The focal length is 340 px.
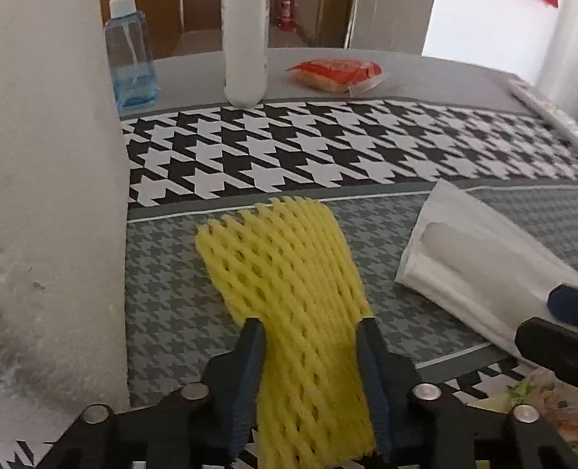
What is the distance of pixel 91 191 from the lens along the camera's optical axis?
0.116 m

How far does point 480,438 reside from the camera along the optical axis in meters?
0.059

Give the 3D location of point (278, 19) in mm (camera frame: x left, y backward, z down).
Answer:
(147, -3079, -2295)

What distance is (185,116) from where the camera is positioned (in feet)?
0.843

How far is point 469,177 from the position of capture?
217 millimetres

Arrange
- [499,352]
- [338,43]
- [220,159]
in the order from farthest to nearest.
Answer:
[338,43], [220,159], [499,352]

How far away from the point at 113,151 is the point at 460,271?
0.185 meters

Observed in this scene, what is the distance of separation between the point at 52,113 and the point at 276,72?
282 millimetres

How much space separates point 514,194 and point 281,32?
11.259ft

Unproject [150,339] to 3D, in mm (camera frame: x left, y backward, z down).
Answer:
(60, -131, 45)

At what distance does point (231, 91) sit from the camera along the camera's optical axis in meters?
0.255

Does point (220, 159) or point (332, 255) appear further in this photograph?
point (220, 159)

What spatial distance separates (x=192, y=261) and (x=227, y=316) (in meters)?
0.036

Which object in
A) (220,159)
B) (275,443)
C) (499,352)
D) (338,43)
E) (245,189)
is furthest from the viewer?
(338,43)

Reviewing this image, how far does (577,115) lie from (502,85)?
1839 mm

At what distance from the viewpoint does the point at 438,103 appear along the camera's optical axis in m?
0.301

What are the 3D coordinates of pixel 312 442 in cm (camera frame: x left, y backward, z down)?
(-0.7, -9.9, 7.1)

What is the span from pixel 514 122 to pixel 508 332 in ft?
0.927

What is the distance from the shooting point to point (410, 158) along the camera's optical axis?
22.7cm

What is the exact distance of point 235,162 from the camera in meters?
0.214

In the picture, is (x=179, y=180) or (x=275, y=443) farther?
(x=179, y=180)

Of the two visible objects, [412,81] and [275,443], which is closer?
[275,443]

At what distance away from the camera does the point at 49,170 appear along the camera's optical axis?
0.254ft
